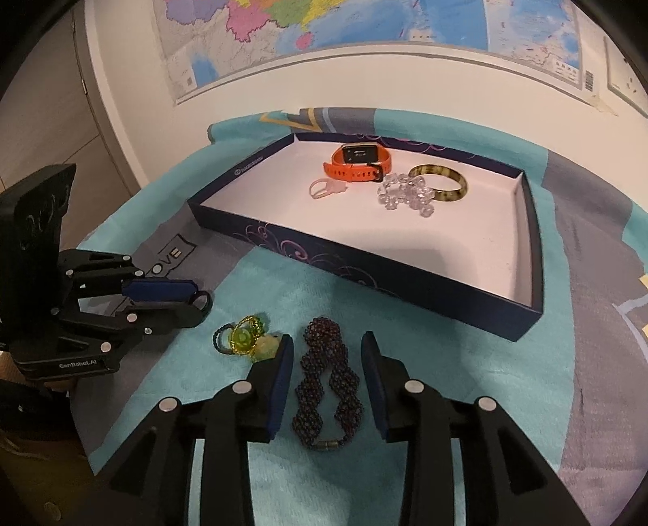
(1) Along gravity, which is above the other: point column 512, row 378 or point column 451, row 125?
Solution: point column 451, row 125
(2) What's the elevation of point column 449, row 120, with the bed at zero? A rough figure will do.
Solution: 4 cm
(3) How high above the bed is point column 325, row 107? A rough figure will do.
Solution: 4 cm
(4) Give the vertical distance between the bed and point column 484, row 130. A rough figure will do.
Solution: 4 cm
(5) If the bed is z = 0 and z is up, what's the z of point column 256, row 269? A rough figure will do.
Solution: 0 cm
